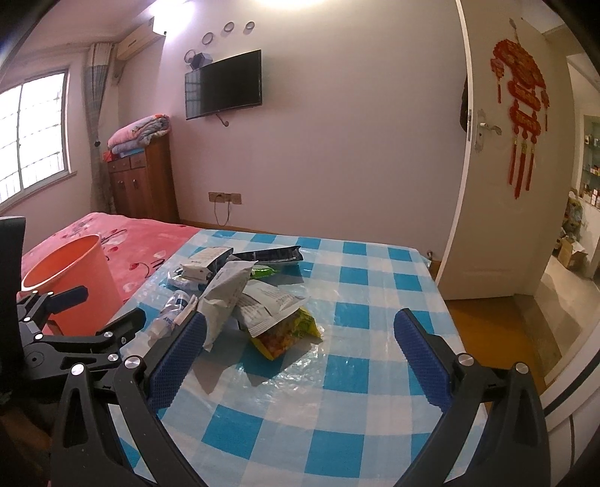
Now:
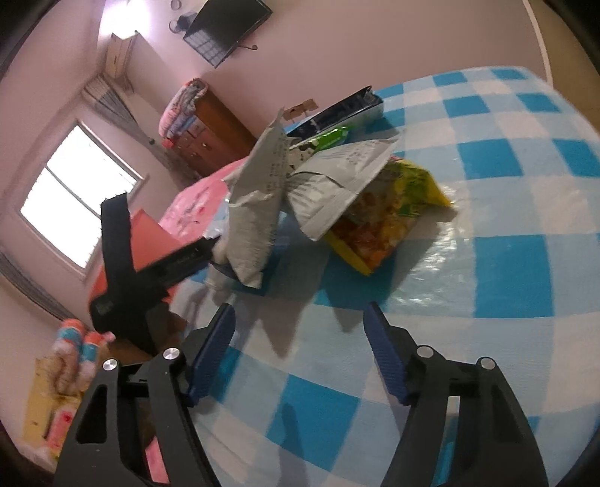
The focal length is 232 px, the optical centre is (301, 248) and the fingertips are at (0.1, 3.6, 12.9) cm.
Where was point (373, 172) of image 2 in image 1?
[289, 314]
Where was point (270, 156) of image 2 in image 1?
[236, 284]
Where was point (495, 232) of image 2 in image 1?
[341, 354]
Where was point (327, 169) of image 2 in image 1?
[265, 303]
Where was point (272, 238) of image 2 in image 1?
[221, 328]
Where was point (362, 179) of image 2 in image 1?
[282, 315]
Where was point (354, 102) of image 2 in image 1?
[285, 252]
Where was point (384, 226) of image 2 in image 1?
[284, 339]
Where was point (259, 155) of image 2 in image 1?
[232, 281]
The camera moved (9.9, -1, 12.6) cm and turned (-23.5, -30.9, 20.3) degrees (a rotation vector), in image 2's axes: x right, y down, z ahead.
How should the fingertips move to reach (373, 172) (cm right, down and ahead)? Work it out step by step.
Match in image 1: (289, 314)
Lens distortion: too large to triangulate
Depth ≈ 13.5 cm
Right of the camera ≈ 4.5 cm
Down from the camera ≈ -4.7 cm
Offset = (right, down, depth) − fingertips = (4.5, -4.7, 13.5) − (0.1, 3.6, 12.9) = (4.4, -8.3, 0.6) cm
Between the fingers? no
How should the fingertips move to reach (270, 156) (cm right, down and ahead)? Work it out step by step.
Match in image 1: (236, 284)
Lens distortion: small
Corrected for the turn = (236, 284) rotated by (23.5, 30.9, -20.3) degrees = (363, 185)
Disparity in x = 363 − 270 = 93 px
Pixels from centre = 363 − 301 = 62 px
Depth = (focal length × move right − pixels from centre × move ahead) / disparity = (232 × 9.9 − 62 × 12.6) / 93 = (2296.8 − 781.2) / 93 = 1515.6 / 93 = 16.3 cm
Right of the camera ≈ -2.4 cm
Down from the camera ≈ -6.9 cm
Offset = (right, down, depth) − fingertips = (-2.4, -6.9, 16.3) − (0.1, 3.6, 12.9) = (-2.5, -10.5, 3.4) cm
Between the fingers? no
